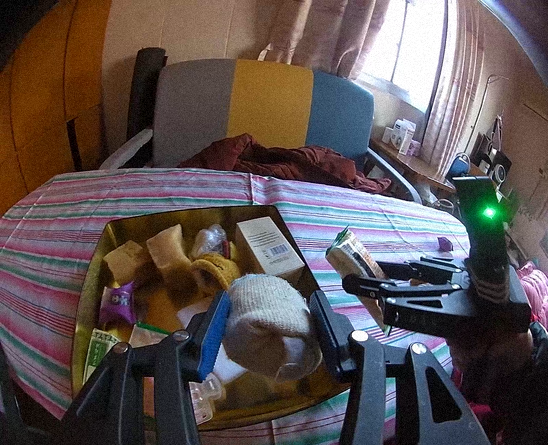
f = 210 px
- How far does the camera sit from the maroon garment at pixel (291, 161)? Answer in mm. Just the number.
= 617
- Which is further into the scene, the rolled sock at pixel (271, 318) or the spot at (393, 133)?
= spot at (393, 133)
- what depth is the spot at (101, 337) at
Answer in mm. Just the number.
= 155
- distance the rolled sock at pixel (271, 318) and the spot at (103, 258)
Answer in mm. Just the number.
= 271
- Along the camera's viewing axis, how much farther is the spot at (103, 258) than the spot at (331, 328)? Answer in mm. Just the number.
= 148
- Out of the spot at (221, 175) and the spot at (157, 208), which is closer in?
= spot at (157, 208)
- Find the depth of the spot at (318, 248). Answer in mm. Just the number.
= 355
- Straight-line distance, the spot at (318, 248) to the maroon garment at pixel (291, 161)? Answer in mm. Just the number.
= 366
